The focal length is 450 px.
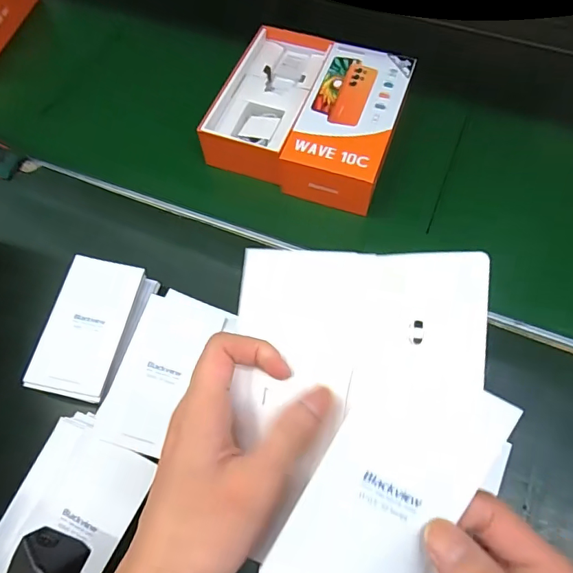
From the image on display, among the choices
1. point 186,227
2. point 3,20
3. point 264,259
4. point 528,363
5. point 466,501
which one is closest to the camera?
point 466,501

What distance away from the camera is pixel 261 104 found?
1.693 ft

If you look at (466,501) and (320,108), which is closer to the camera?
(466,501)

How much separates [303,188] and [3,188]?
33.6 centimetres

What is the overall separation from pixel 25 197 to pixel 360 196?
36.5cm

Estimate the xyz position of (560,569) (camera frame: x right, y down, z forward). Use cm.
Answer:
(11.2, 11.6, 18.5)

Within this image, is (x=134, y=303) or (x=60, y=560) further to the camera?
(x=134, y=303)

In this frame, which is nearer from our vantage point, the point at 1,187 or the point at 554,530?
the point at 554,530

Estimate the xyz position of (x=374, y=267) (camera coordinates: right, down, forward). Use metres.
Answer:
(0.049, -0.011, 0.253)

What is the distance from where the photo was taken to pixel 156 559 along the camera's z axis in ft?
0.700

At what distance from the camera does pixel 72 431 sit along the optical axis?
0.348 meters

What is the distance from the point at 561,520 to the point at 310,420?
0.892 ft

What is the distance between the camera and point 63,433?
0.347m

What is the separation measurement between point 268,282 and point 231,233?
8.50 inches

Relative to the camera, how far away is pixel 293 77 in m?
0.545

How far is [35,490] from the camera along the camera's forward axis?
1.093ft

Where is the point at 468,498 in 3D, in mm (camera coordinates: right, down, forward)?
(80, 93, 199)

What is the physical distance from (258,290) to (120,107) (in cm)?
40.3

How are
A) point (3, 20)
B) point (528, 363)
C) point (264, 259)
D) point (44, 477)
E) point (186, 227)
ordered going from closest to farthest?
point (264, 259)
point (44, 477)
point (528, 363)
point (186, 227)
point (3, 20)

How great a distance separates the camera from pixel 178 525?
213 millimetres

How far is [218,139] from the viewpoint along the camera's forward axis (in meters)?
0.484

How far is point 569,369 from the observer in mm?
411

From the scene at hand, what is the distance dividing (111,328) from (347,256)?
0.799 feet
